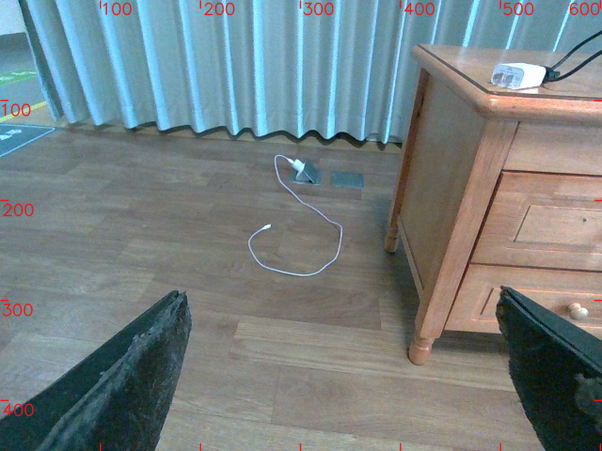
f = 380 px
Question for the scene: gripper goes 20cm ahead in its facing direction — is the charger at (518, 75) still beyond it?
Yep.
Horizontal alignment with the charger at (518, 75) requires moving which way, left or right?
Right.
